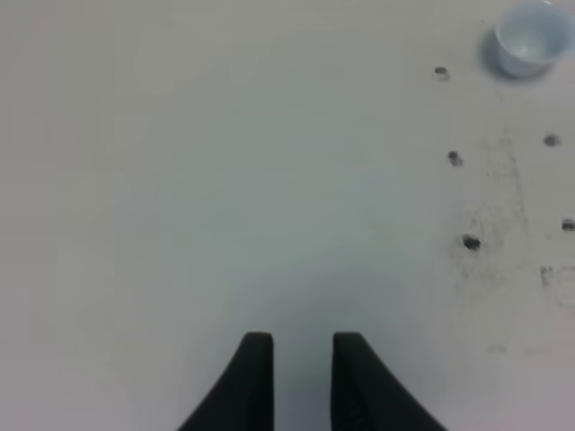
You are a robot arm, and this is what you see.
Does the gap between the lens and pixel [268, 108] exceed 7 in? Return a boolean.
True
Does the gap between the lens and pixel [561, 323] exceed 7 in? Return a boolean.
True
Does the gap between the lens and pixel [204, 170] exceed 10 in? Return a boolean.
True
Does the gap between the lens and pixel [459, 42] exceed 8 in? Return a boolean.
True
